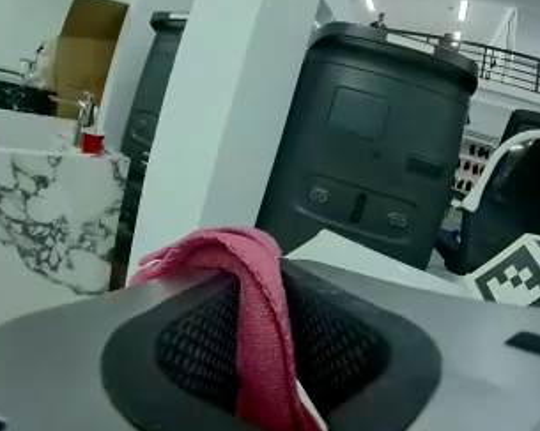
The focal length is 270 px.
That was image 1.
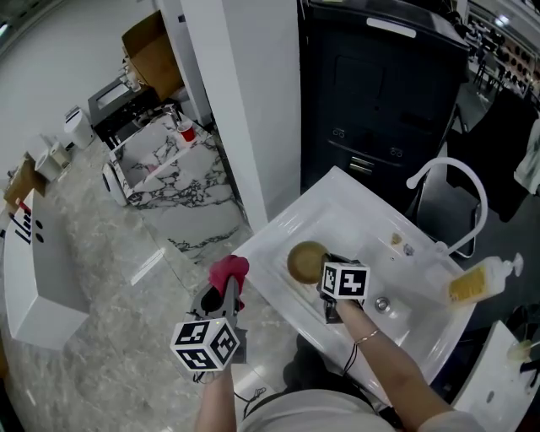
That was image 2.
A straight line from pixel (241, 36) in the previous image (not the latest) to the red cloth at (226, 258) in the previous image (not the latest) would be 49.5 cm long.
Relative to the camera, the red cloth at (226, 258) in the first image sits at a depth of 10.7 cm.
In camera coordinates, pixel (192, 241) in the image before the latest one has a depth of 10.7 cm.
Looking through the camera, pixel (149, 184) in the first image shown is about 64.0 cm away.
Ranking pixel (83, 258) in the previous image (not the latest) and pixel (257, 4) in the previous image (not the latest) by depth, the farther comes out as pixel (83, 258) in the previous image (not the latest).
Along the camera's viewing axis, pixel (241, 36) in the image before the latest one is 44.0 cm out.
